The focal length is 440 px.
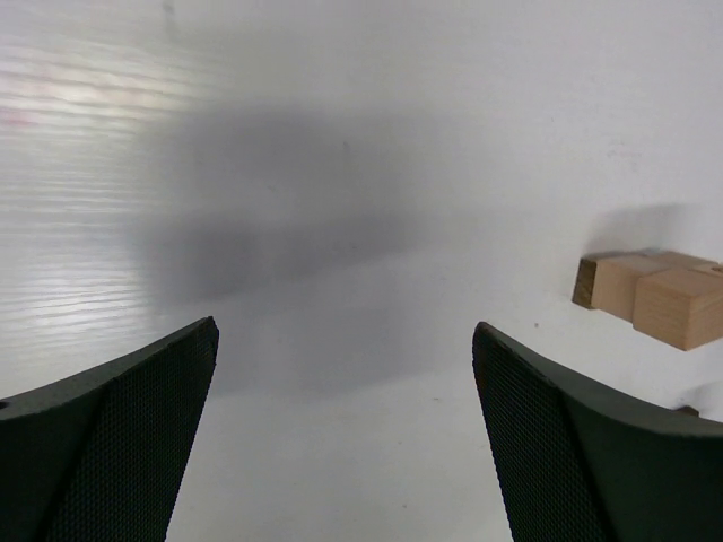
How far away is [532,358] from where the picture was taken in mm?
107

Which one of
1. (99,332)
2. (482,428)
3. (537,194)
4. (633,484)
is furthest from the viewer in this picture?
(482,428)

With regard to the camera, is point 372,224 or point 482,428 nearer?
point 372,224

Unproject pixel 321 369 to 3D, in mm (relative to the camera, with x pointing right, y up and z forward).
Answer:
(-20, -50, 231)

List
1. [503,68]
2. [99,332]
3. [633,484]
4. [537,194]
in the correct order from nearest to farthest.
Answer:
[633,484] < [99,332] < [503,68] < [537,194]

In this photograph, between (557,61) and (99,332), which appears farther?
(557,61)

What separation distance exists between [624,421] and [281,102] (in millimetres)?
171

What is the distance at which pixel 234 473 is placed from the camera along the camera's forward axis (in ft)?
0.759

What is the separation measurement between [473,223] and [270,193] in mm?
109

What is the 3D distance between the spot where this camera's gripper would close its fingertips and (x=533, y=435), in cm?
7.2

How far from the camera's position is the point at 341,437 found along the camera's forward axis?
0.815 feet

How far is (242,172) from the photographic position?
190 millimetres

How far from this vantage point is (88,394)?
0.082m

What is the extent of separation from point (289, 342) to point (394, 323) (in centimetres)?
5.7

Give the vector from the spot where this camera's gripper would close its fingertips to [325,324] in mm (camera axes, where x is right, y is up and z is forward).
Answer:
(-11, -8, 75)

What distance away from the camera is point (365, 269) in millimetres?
223

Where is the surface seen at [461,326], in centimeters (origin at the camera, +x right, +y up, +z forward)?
(5.9, -3.1, 25.5)

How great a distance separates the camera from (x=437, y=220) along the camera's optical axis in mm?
230

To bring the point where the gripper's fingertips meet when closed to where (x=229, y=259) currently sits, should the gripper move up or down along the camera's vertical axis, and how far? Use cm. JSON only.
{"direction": "up", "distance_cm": 2.4}

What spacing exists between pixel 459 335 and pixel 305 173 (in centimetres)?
12.9

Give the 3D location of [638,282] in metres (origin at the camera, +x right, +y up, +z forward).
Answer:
(0.146, -0.005, 0.229)

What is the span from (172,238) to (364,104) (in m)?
0.103

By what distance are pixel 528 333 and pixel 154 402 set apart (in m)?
0.229

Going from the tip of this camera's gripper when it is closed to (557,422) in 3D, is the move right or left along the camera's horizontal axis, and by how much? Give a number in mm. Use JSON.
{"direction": "right", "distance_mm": 43}

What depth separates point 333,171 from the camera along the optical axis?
204 millimetres

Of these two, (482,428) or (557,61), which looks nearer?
(557,61)

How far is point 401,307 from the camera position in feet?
0.778
